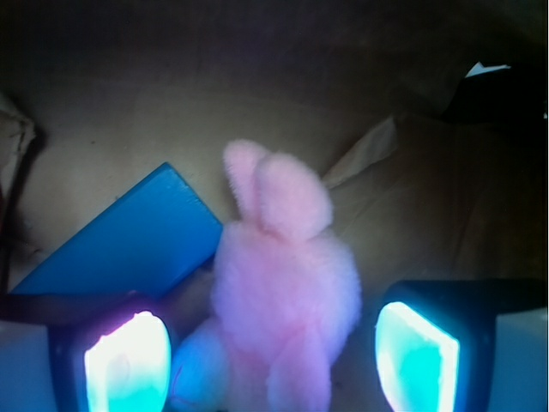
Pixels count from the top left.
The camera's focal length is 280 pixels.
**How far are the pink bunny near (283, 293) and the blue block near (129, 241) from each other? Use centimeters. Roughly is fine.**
~5 centimeters

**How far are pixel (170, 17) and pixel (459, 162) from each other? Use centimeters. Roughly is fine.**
~12 centimeters

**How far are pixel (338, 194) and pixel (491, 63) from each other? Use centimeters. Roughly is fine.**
~7 centimeters

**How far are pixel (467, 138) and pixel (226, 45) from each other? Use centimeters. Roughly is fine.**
~10 centimeters

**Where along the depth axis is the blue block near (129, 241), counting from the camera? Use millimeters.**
~83 millimeters

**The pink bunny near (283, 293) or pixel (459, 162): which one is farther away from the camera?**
Pixel (459, 162)

